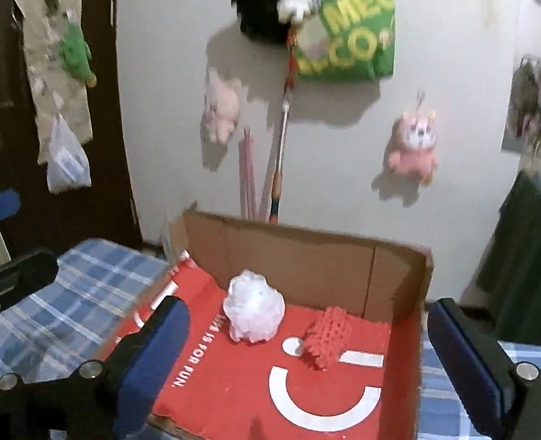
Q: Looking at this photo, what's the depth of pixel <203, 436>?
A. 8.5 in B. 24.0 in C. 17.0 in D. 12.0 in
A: D
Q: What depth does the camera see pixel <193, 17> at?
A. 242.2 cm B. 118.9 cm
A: B
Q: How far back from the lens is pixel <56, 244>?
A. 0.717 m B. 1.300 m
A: B
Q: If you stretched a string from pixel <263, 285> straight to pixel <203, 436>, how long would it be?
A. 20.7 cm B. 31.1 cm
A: A
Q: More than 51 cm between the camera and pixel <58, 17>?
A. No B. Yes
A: B
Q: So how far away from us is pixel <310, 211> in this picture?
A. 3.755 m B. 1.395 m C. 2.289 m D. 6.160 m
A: B
